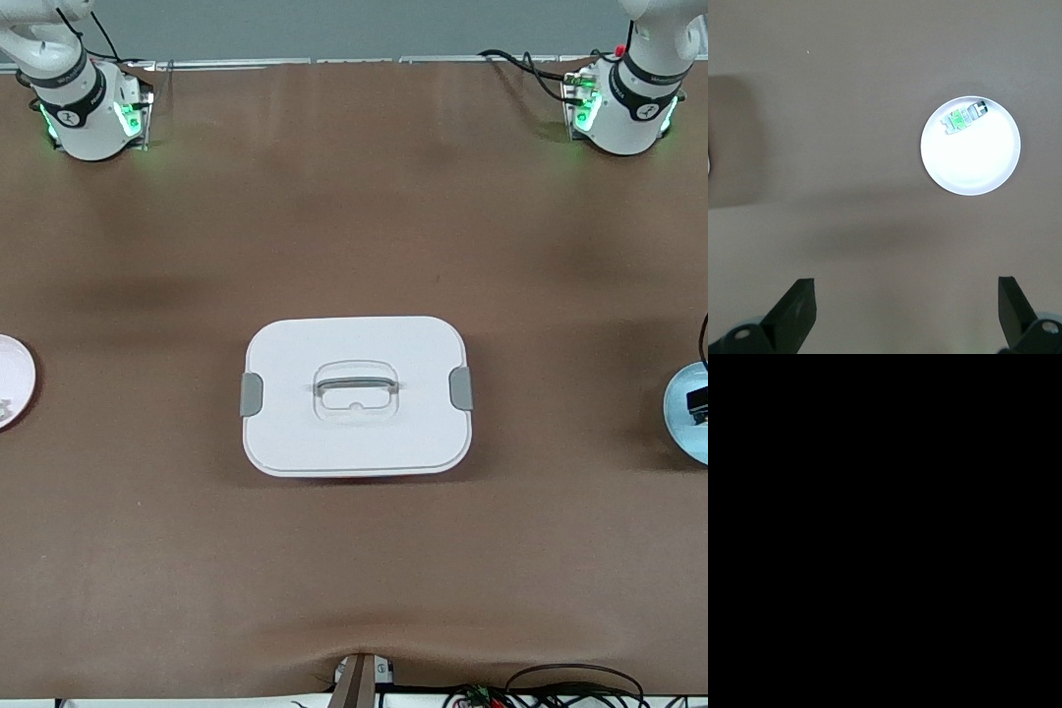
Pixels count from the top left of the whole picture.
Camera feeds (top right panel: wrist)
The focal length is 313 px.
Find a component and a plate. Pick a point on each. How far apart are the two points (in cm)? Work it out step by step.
Component: pixel (959, 120), depth ≈ 55.9 cm
Plate: pixel (978, 157), depth ≈ 59.3 cm
Difference in the image plane ≈ 7.6 cm
Depth difference = 59.3 - 55.9 = 3.4 cm
Straight-line distance = √(difference in the image plane² + depth difference²) = √(7.6² + 3.4²) = 8.3 cm
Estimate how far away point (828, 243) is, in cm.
62.9
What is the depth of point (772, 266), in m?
0.641
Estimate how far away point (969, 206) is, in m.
0.608
